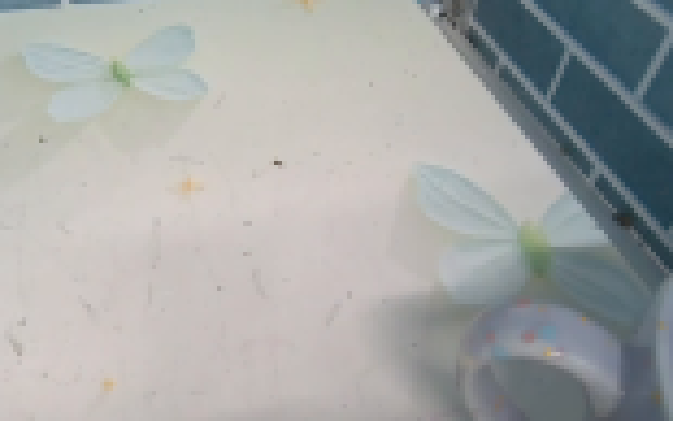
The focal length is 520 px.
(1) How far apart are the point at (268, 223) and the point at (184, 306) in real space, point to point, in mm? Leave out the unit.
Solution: 57
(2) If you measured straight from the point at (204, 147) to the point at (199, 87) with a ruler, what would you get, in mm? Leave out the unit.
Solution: 55
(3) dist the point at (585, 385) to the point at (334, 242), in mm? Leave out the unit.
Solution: 129
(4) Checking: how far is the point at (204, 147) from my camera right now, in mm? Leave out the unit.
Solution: 272
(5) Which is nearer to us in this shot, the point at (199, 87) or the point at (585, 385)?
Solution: point at (585, 385)
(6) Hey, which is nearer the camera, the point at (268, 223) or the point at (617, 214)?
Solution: point at (268, 223)
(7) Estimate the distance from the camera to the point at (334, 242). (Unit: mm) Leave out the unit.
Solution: 237
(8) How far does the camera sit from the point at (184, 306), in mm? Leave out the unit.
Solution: 201
